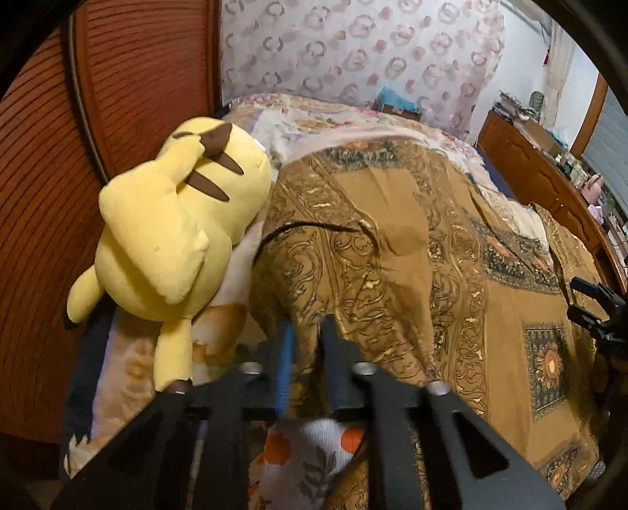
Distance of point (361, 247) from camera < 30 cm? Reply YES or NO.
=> YES
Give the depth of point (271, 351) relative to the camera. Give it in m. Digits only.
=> 0.088
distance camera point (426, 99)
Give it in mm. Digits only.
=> 1369
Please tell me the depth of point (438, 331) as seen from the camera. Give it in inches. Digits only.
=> 5.3
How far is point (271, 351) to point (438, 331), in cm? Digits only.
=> 10.7
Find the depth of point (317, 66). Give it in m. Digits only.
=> 1.294
